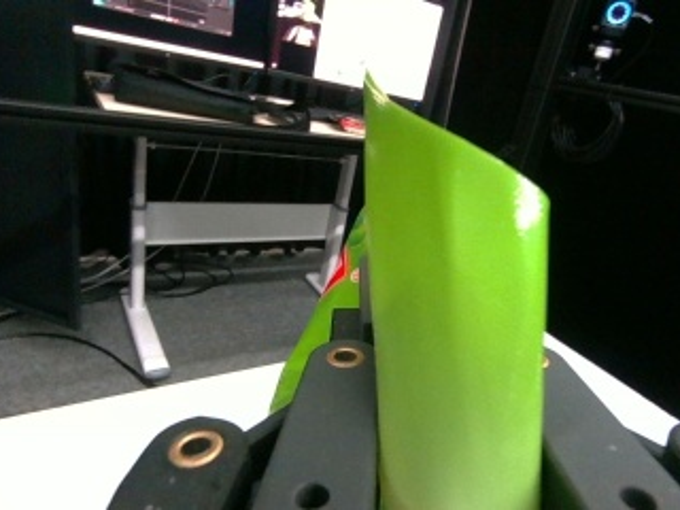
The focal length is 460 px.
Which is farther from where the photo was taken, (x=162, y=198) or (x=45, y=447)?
(x=162, y=198)

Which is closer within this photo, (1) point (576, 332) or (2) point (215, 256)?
(1) point (576, 332)

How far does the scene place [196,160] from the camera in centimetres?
171.7

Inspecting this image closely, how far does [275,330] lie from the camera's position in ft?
5.555

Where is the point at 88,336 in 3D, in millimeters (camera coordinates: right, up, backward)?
(-789, -258, -1494)

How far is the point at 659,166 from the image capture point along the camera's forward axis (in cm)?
117.6

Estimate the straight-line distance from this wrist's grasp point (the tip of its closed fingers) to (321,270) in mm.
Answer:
1905

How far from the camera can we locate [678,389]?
1.161 meters

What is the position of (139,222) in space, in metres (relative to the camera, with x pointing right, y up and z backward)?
(-0.629, 0.104, -1.488)

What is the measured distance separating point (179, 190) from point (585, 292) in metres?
1.428

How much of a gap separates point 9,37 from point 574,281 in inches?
63.38

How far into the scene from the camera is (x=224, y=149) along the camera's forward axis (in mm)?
1739

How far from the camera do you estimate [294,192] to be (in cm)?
194.5

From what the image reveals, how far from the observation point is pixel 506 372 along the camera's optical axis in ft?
0.184

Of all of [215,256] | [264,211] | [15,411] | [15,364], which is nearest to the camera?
[15,411]

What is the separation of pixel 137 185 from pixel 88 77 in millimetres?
315

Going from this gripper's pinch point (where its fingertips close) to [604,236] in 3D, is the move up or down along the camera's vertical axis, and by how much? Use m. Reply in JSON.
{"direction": "up", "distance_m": 0.061}

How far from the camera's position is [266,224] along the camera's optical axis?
177.3cm

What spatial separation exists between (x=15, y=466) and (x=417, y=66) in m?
1.726

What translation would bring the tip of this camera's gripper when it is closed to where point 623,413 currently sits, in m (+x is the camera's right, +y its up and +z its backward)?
(0.274, -0.155, -0.340)

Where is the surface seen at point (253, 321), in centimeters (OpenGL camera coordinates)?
(-31.3, -24.6, -171.7)

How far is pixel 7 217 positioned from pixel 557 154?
1.598 meters

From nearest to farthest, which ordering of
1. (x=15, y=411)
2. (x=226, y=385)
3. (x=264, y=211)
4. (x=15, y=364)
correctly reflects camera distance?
(x=226, y=385)
(x=15, y=411)
(x=15, y=364)
(x=264, y=211)

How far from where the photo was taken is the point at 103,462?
309mm

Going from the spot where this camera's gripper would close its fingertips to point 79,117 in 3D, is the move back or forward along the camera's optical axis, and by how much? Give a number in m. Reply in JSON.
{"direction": "forward", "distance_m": 0.736}

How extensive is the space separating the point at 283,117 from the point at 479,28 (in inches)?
24.94

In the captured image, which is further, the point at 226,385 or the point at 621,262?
the point at 621,262
